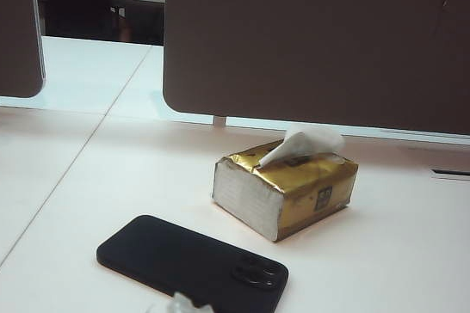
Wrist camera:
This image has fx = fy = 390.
- the phone depth (centimetres): 33.5
- length of the phone (centimetres): 16.2
